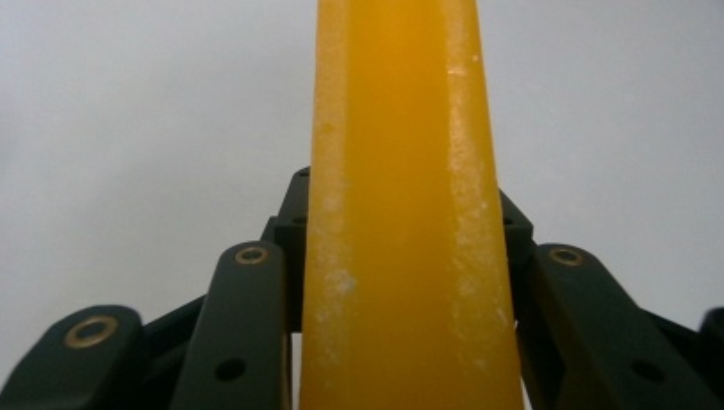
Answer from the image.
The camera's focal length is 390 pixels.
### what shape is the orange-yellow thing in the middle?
long, straight-sided bar

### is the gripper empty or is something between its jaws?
something between its jaws

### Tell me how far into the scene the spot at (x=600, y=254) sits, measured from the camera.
7.5 inches.

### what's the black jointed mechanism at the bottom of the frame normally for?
It's a gripper, used for grasping and holding objects.

